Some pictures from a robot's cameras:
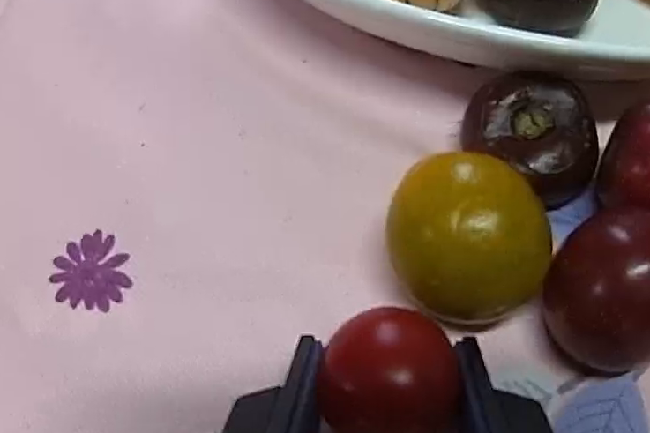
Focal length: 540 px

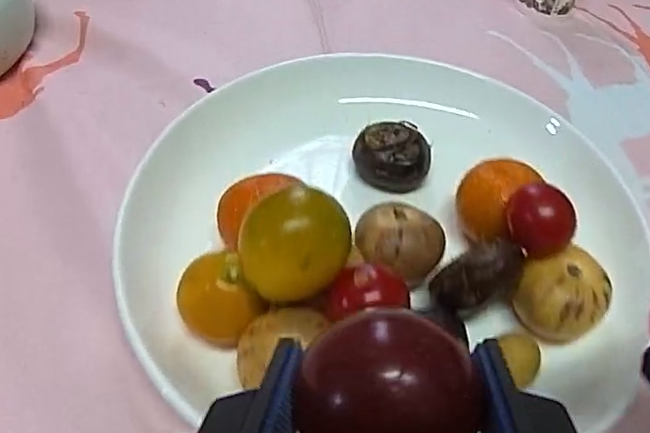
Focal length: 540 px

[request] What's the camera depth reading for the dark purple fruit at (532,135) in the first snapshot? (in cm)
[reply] Looks like 14.8 cm.
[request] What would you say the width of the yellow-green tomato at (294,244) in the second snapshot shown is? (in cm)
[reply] roughly 3.8 cm
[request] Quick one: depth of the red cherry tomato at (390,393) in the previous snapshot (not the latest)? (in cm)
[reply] That's 10.1 cm.
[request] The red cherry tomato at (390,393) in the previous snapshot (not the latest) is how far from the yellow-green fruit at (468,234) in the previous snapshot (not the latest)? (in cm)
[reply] They're about 3.6 cm apart.
